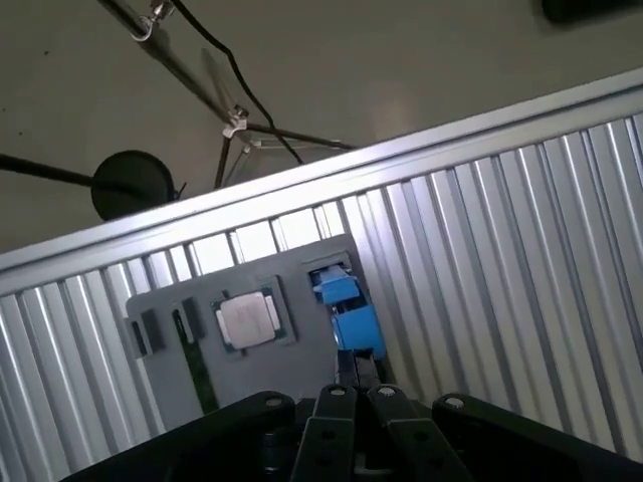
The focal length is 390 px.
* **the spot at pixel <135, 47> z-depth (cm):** 116
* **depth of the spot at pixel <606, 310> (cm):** 34
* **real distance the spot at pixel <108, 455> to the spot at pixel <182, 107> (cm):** 104
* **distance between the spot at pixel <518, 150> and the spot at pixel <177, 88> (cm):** 110
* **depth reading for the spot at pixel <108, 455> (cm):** 35
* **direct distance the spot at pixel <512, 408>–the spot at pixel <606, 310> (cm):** 12
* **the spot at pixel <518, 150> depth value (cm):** 34
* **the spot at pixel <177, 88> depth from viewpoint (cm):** 117
